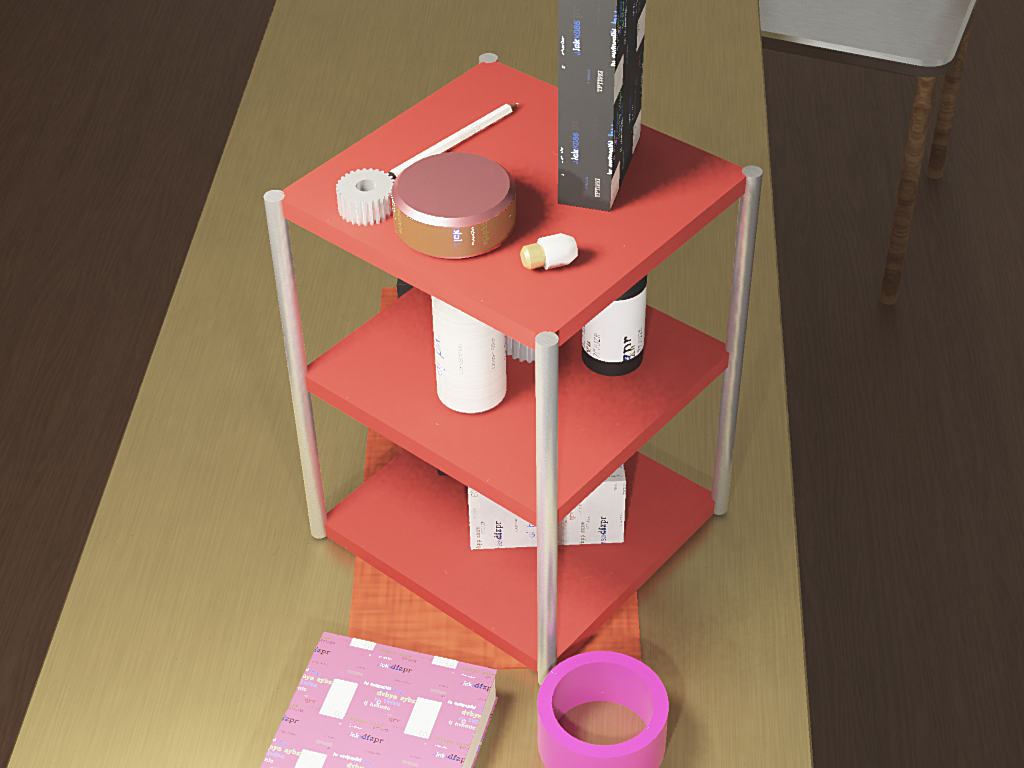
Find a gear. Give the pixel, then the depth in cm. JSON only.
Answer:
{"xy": [365, 197], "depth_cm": 115.3}

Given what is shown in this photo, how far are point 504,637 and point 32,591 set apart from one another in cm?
119.7

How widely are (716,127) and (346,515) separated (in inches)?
28.07

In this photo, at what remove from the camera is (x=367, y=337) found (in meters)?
1.333

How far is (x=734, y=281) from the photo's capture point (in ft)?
4.154

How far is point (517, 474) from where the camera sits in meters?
1.217

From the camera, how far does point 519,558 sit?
1.382 m

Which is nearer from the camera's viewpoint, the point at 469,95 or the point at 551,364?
the point at 551,364

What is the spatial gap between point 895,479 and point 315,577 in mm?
1283

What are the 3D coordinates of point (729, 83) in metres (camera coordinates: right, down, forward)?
(0.254, -0.351, 1.946)

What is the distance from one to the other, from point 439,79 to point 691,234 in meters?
0.858

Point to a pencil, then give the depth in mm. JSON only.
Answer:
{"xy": [459, 136], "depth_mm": 1229}

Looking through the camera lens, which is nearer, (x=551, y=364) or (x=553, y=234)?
(x=551, y=364)

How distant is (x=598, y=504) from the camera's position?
1360 mm

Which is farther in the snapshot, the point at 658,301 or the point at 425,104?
the point at 658,301

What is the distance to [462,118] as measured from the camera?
126.0 cm

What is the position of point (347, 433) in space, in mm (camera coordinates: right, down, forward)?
(-150, 45, 1521)

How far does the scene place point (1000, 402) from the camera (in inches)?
101.12

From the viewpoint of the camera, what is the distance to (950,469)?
2.464m
